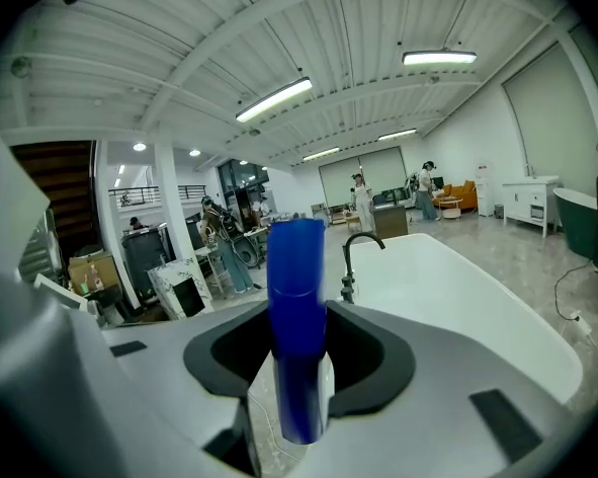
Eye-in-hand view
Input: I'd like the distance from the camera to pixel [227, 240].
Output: About 210.9 cm.
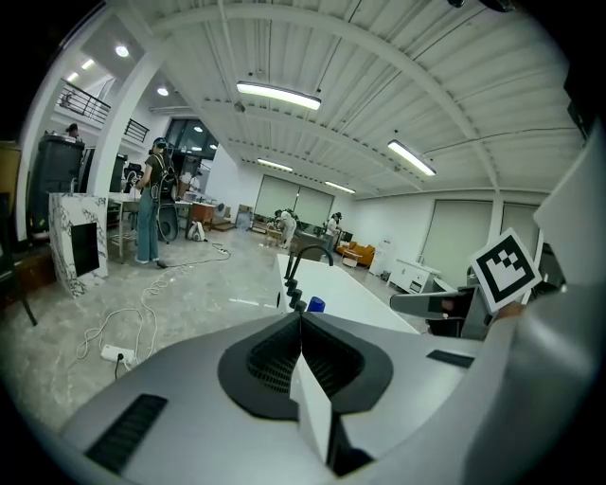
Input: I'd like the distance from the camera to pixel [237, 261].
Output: About 239.1 cm.
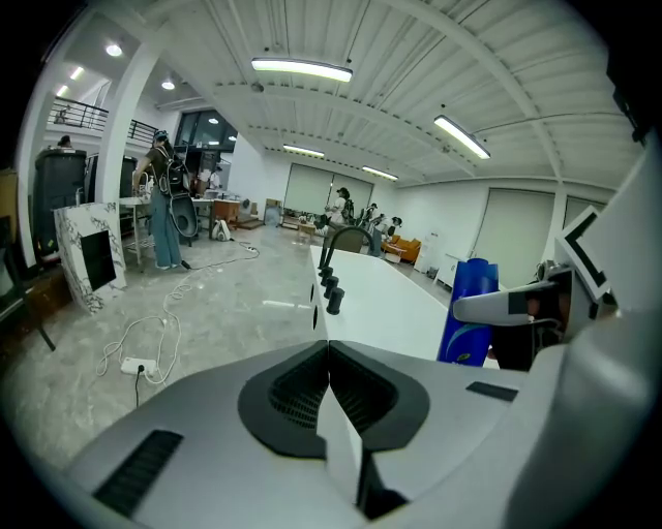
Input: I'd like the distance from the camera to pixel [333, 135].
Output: About 339.2 cm.
